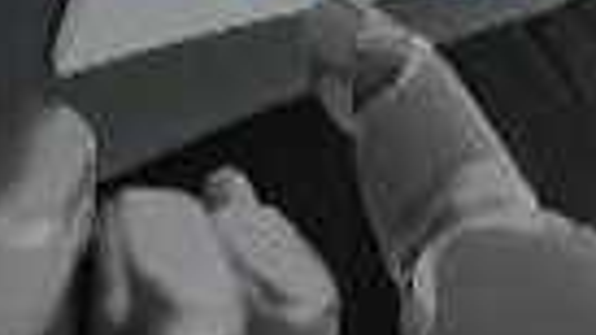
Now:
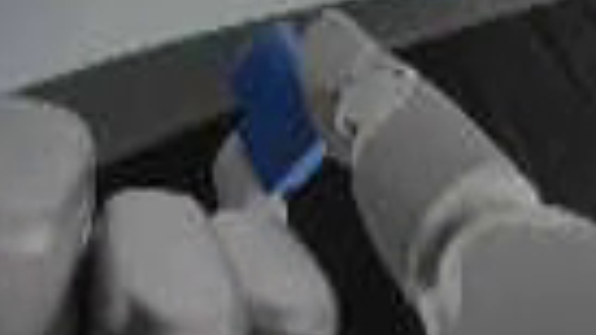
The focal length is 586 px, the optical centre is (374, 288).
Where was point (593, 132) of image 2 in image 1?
[595, 136]
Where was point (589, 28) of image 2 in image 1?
[586, 35]
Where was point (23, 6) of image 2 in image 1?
out of view
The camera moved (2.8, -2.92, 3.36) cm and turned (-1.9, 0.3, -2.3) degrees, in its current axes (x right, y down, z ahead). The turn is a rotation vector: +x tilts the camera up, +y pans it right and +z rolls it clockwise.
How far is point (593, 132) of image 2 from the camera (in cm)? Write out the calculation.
Match in image 1: (595, 136)
Lens distortion: too large to triangulate
Estimated depth ~ 155.0 cm
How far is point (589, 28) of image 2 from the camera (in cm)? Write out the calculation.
Match in image 1: (586, 35)
Lens distortion: too large to triangulate
Estimated depth ~ 175.3 cm
